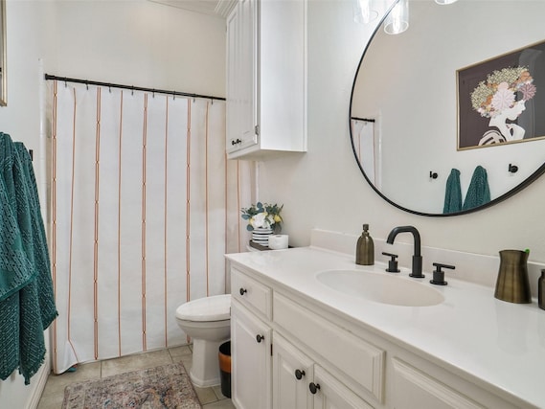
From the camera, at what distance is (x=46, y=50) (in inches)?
81.5

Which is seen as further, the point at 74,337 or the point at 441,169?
the point at 74,337

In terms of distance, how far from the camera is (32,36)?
5.70 feet

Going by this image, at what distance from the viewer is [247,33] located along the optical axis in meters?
1.93

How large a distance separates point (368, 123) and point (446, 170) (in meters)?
0.46

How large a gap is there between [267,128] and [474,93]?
102cm

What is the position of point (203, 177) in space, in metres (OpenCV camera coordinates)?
(-0.57, -0.22, 2.60)

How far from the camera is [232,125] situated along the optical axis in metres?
2.19

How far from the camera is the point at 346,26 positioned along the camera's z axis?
5.38 ft

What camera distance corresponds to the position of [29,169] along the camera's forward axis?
55.7 inches

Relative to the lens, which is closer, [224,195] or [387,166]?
[387,166]

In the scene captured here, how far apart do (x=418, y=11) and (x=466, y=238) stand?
2.98ft

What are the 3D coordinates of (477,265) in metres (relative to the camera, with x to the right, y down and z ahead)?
(0.68, 0.20, 1.09)

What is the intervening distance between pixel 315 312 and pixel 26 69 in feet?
6.31

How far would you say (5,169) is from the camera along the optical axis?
1183 millimetres

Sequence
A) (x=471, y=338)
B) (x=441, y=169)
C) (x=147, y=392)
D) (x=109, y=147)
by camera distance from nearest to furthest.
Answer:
(x=471, y=338) < (x=441, y=169) < (x=147, y=392) < (x=109, y=147)

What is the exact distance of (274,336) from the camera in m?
1.23

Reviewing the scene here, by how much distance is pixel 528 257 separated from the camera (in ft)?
3.15

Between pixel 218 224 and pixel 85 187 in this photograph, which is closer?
pixel 85 187

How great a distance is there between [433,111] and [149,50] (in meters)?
2.37

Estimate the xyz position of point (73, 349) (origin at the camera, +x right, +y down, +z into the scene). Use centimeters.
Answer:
(-140, 101, 218)

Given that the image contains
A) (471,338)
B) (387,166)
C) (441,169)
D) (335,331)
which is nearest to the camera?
(471,338)

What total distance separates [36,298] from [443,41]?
1.87 meters
